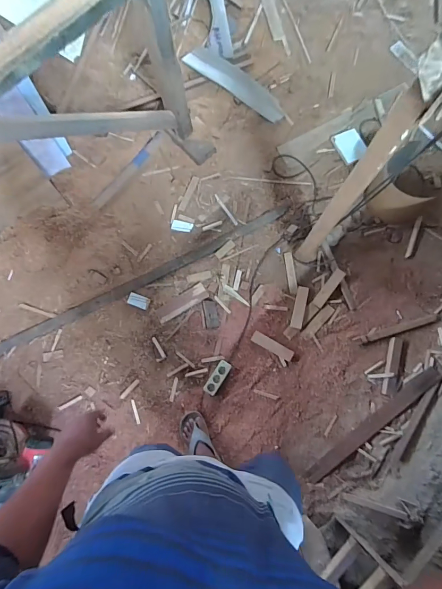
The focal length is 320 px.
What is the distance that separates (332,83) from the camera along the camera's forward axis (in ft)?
6.31

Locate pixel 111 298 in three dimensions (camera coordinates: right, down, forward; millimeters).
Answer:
(-538, 24, 1577)

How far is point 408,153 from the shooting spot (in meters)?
1.49

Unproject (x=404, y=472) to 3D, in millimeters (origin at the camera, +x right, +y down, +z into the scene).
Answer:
(818, 802, 1432)

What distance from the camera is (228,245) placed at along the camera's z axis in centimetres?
165.9

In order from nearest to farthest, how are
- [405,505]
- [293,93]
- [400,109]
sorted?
[400,109] < [405,505] < [293,93]

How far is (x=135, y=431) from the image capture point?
143.1 cm

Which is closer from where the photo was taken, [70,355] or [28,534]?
[28,534]

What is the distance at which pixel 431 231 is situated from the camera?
1704mm

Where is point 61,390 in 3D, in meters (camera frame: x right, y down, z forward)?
(-0.759, 0.457, 1.489)

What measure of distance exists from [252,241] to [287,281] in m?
0.27

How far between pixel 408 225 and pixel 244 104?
1.09 meters

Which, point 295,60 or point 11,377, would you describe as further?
point 295,60

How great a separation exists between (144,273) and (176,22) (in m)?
1.49

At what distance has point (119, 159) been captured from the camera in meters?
1.72

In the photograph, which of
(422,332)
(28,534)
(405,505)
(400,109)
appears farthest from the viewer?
(422,332)

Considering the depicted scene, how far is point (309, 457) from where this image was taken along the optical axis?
1.44 m

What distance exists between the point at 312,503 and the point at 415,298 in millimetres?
1084

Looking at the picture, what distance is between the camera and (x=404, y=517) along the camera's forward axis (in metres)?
1.39

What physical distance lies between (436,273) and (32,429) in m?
2.07

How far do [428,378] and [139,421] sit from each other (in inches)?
53.74

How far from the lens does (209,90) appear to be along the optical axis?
1852 millimetres

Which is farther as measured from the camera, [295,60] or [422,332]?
[295,60]
